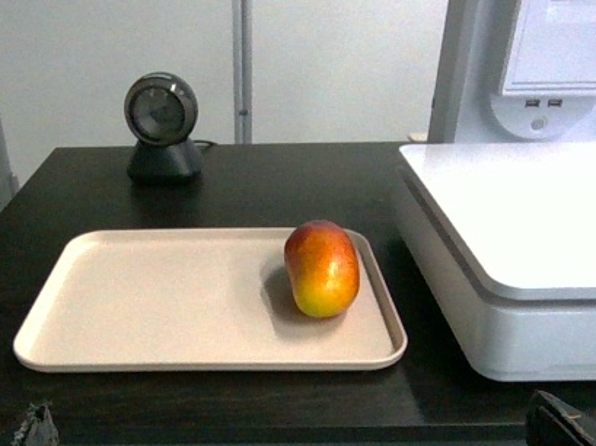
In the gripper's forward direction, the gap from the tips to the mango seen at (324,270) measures 328 millimeters.
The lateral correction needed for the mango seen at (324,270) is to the right.
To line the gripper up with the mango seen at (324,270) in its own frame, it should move 65 millimeters to the right and 158 millimeters down.
